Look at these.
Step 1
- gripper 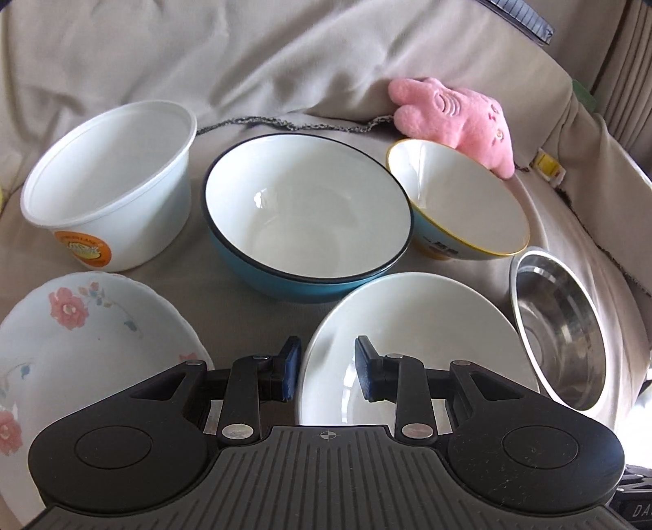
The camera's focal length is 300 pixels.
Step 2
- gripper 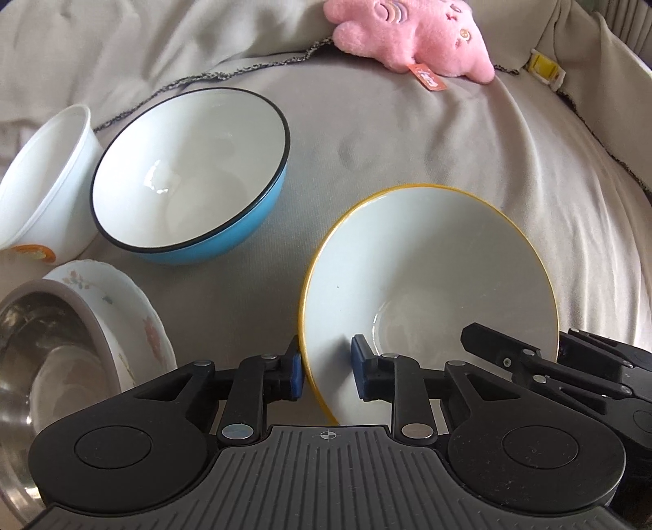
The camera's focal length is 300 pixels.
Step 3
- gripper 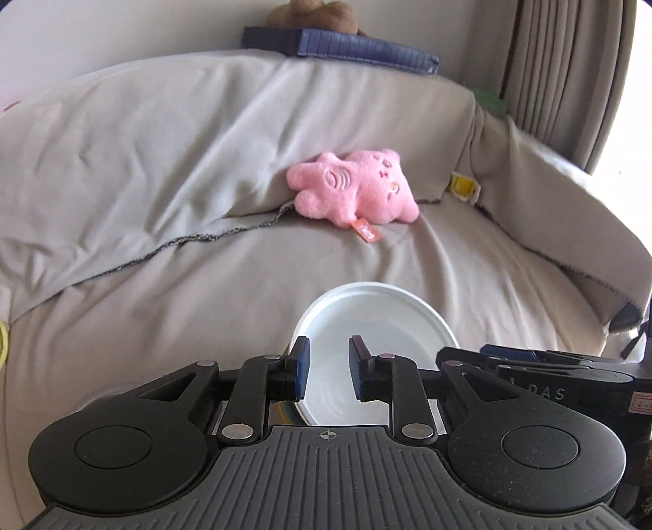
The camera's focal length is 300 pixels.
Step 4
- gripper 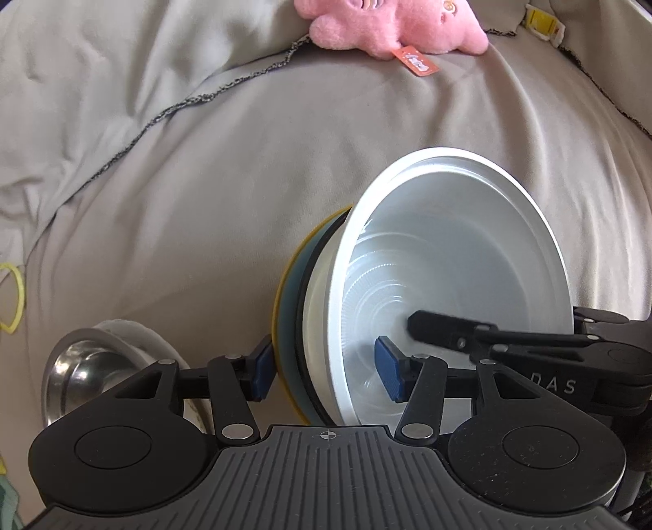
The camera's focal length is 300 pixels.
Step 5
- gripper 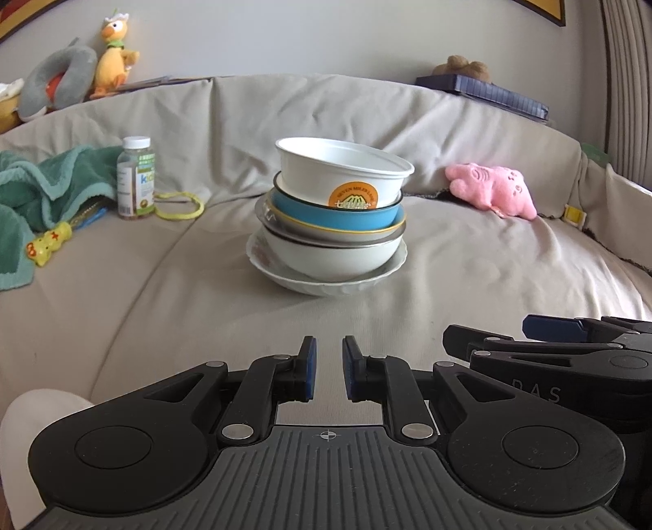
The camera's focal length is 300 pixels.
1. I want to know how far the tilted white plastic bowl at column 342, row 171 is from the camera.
0.255 metres
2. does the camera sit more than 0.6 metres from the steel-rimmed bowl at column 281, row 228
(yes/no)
No
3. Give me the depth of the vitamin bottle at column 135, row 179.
0.486 metres
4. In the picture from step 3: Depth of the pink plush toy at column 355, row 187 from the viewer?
0.509 metres
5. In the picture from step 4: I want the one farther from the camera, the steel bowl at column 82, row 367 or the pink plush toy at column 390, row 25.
The pink plush toy
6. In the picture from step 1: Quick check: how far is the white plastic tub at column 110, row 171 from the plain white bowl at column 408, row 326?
0.279 metres
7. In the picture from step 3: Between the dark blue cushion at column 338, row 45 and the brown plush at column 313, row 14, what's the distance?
0.084 metres
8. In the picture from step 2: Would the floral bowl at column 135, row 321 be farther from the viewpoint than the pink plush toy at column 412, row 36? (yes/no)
No
